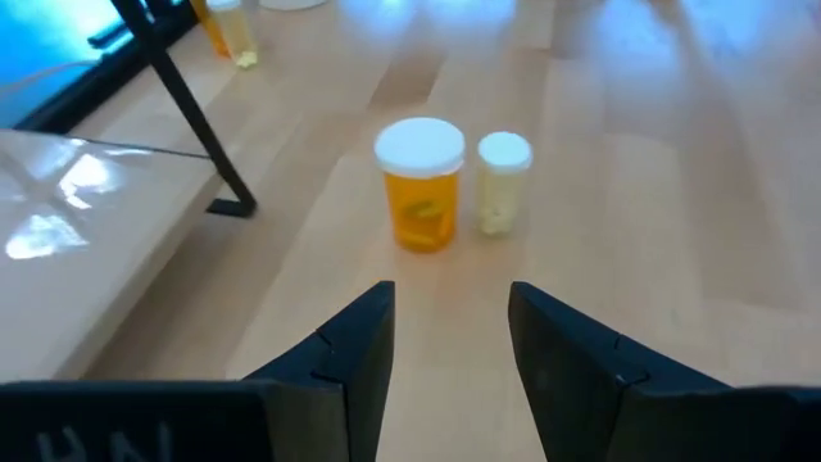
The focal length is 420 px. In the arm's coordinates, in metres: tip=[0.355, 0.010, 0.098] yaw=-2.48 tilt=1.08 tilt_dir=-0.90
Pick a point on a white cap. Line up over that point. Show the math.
White cap: at (420, 145)
Where the gripper would land: (442, 432)
Offset right in the picture ~ -0.009 m
Offset up in the picture ~ 0.111 m
Picture right, in the arm's axes = (cos(yaw), sin(yaw)) = (cos(-2.48), sin(-2.48)) = (-0.789, -0.614)
Picture up, in the arm's axes = (-sin(yaw), cos(yaw)) = (0.614, -0.789)
Move = offset right * picture right + offset up * picture up = -0.009 * (-0.789, -0.614) + 0.111 * (0.614, -0.789) = (0.075, -0.082) m
Target = tip + move = (0.355, 0.010) + (0.075, -0.082) = (0.430, -0.072) m
Distance to move = sqrt(0.075**2 + (-0.082)**2) = 0.111 m
Lined up before moving (within 0.02 m)? 0.111 >= 0.02, so no
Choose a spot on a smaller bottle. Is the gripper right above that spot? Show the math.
Smaller bottle: at (506, 153)
Where the gripper would land: (442, 432)
Offset right in the picture ~ 0.035 m
Offset up in the picture ~ 0.112 m
Picture right, in the arm's axes = (cos(yaw), sin(yaw)) = (cos(-2.48), sin(-2.48)) = (-0.789, -0.614)
Picture up, in the arm's axes = (-sin(yaw), cos(yaw)) = (0.614, -0.789)
Move = offset right * picture right + offset up * picture up = 0.035 * (-0.789, -0.614) + 0.112 * (0.614, -0.789) = (0.041, -0.110) m
Target = tip + move = (0.355, 0.010) + (0.041, -0.110) = (0.396, -0.100) m
Distance to move = sqrt(0.041**2 + (-0.110)**2) = 0.117 m
Lined up (within 0.02 m)? 0.117 >= 0.02, so no
